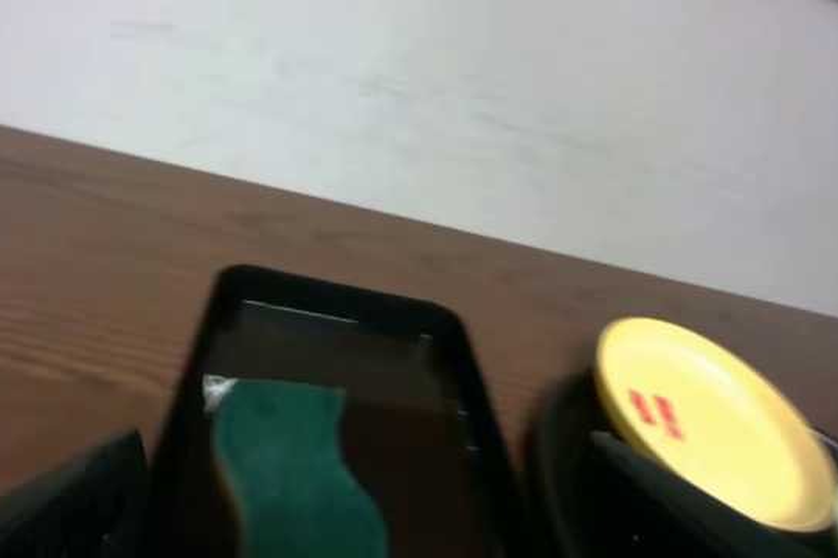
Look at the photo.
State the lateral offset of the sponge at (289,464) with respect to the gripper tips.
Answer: 3.7 cm to the left, roughly.
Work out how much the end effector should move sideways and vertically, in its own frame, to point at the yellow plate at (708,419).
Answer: Go 27.9 cm to the right and 20.7 cm down.
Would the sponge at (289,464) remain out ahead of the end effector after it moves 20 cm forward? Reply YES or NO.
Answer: NO
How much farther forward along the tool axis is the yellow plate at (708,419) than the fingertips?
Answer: 24.4 cm more.
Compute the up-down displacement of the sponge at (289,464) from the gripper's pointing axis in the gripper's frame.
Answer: Approximately 12.3 cm down.
